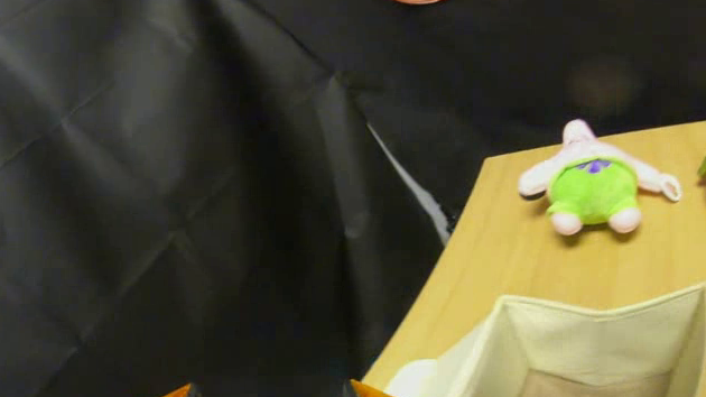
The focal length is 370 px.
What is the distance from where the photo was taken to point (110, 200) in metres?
0.63

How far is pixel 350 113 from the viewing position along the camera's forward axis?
41.18 inches

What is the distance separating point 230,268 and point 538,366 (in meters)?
0.64

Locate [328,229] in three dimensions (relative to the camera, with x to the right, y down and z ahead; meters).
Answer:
(-0.064, 0.095, 0.988)

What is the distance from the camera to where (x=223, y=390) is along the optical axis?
2.162 feet

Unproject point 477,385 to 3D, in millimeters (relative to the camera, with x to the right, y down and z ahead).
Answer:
(111, 165, 251)

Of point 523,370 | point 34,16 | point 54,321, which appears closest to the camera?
point 523,370

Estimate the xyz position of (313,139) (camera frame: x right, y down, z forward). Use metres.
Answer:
(-0.104, -0.187, 1.000)

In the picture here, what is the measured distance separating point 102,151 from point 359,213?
2.271 feet

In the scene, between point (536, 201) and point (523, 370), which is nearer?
point (523, 370)

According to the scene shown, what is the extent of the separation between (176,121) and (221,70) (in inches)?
8.82

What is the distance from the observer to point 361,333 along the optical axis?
102.9 cm

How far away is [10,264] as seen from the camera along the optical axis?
45.8 cm

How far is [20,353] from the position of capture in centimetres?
41.3

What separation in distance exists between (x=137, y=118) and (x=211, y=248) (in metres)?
0.39

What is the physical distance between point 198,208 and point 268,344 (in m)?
0.40

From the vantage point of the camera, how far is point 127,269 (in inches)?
24.07

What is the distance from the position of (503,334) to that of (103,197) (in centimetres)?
73.4

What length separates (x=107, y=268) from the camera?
586mm

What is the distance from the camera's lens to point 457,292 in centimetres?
59.9

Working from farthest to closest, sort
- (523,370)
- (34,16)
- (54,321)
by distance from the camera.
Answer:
(34,16)
(54,321)
(523,370)

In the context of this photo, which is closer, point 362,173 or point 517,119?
point 517,119

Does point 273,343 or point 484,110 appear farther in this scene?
point 484,110
